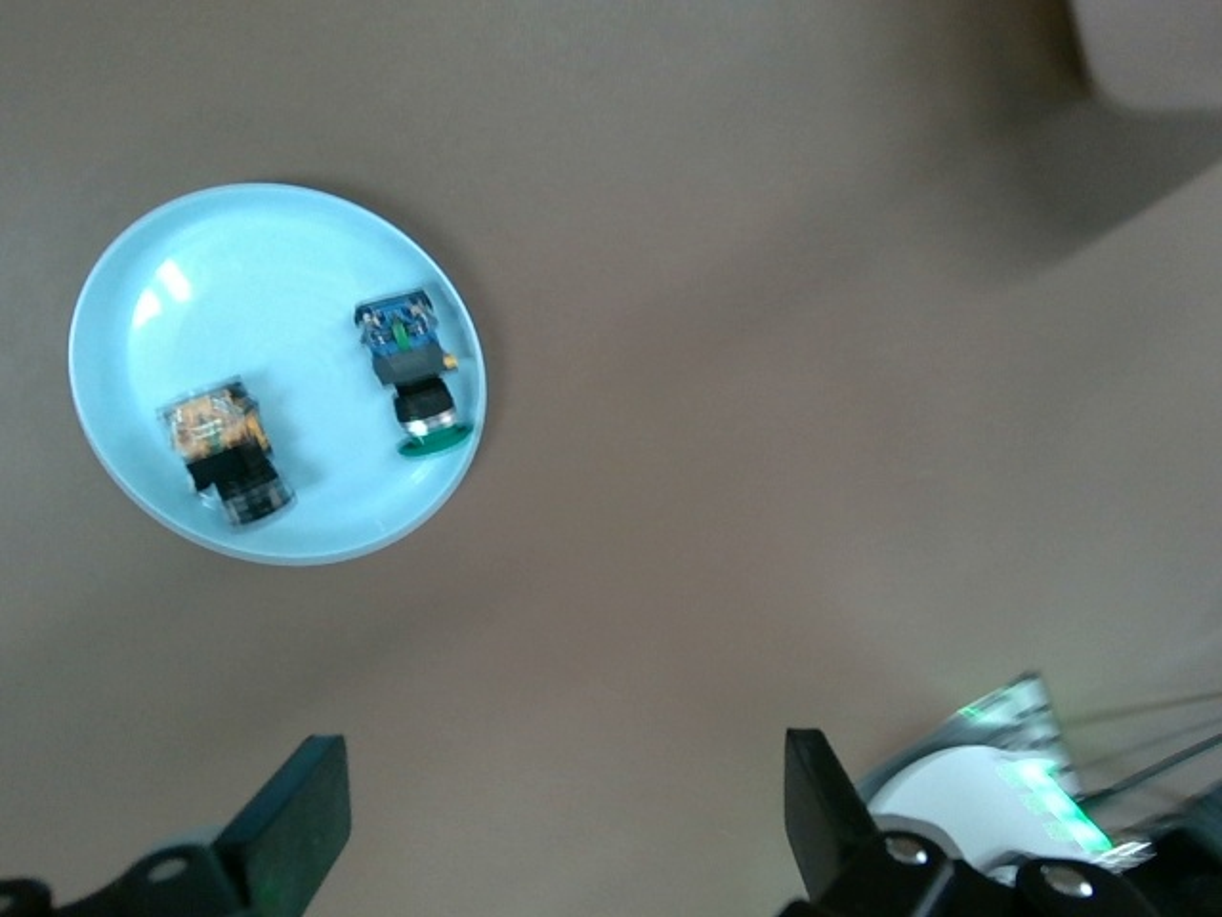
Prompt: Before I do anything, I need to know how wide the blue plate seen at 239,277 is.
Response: 186 millimetres

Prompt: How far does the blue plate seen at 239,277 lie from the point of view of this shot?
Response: 348 millimetres

